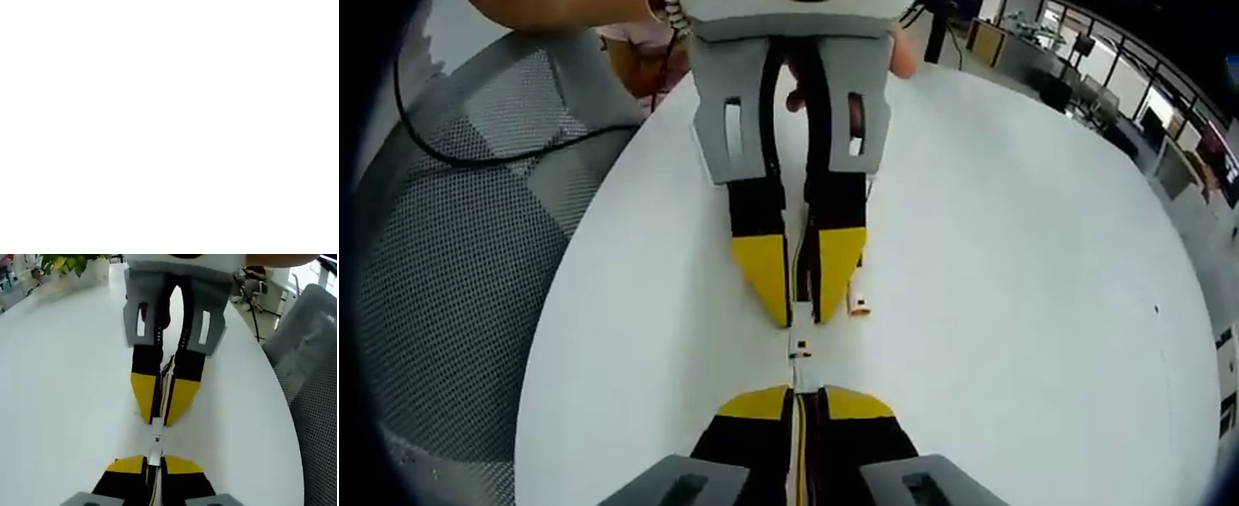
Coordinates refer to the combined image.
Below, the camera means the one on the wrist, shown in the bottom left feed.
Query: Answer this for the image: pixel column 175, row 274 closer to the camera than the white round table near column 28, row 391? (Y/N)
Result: Y
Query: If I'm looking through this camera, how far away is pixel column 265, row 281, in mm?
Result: Roughly 2172 mm.
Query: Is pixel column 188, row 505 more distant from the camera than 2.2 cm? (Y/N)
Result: Y
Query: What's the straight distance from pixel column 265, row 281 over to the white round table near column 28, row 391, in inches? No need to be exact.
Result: Estimated: 134 in.
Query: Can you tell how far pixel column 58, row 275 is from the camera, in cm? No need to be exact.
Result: The camera is 42 cm from pixel column 58, row 275.
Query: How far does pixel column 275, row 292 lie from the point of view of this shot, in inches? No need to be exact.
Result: Depth: 90 in.
